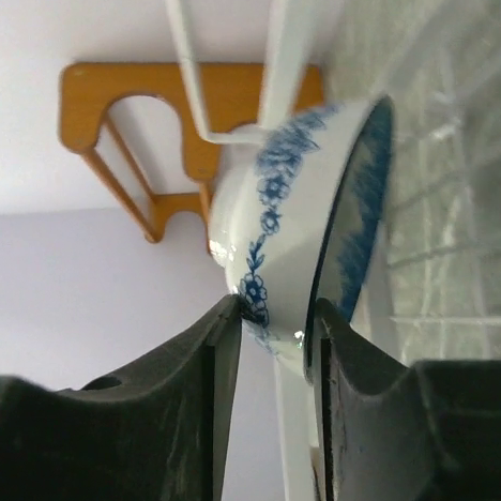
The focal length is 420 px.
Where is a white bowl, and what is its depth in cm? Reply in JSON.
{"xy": [319, 170], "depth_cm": 13.1}
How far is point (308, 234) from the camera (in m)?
0.13
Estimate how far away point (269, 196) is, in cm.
13.5
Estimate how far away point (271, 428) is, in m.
0.94
